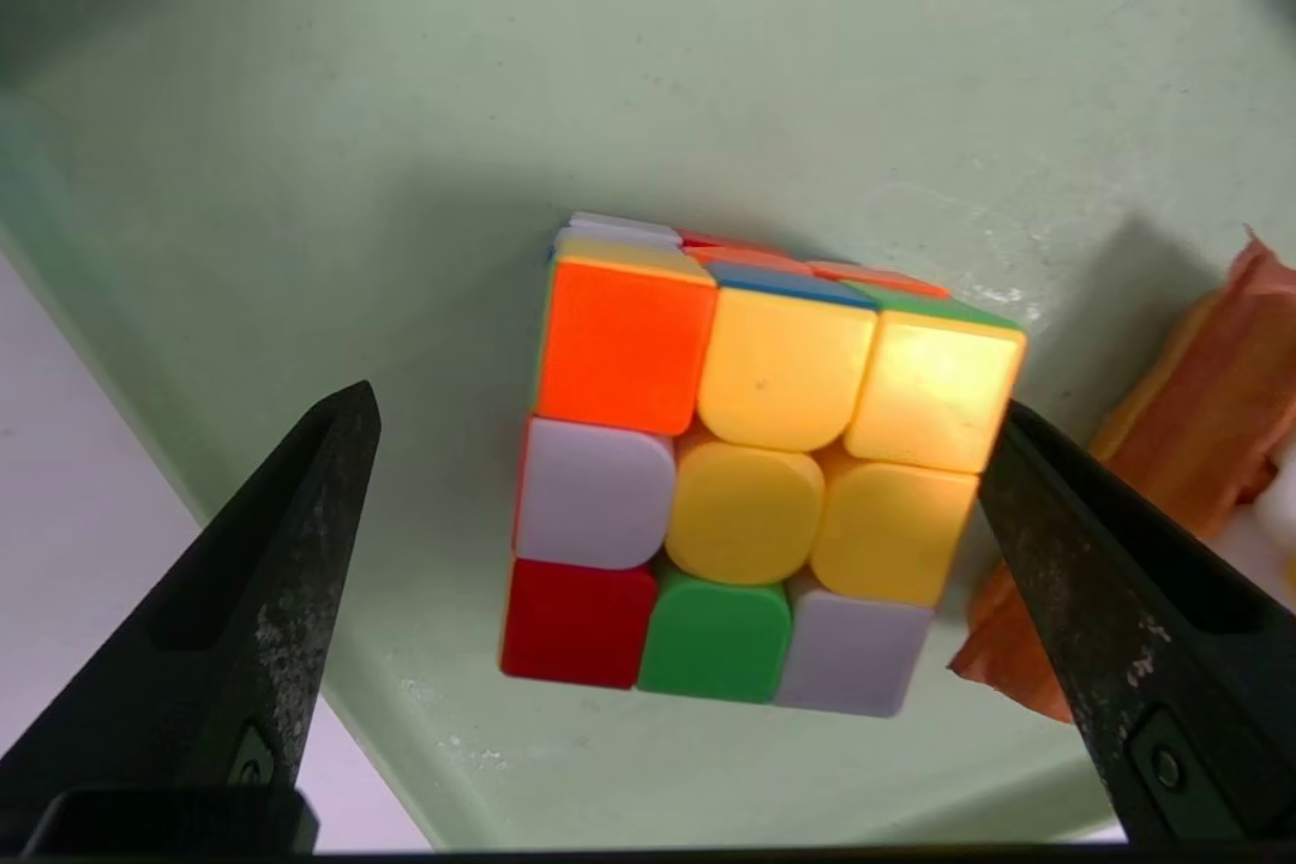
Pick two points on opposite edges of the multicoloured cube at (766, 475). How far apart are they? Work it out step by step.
True size ≈ 5.5 cm
Opposite edges: (525, 440), (971, 505)
Apparent size = sqrt((971 - 525)^2 + (505 - 440)^2) = 451 px
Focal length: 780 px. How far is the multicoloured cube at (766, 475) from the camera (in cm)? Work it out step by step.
Depth = focal length * true size / apparent size = 780 * 5.5 / 451 = 9.5 cm
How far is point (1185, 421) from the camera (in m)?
0.125
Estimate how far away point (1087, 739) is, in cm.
9.1
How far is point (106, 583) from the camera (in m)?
0.160
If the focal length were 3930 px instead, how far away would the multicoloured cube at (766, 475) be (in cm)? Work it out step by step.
Depth = focal length * true size / apparent size = 3930 * 5.5 / 451 = 47.9 cm
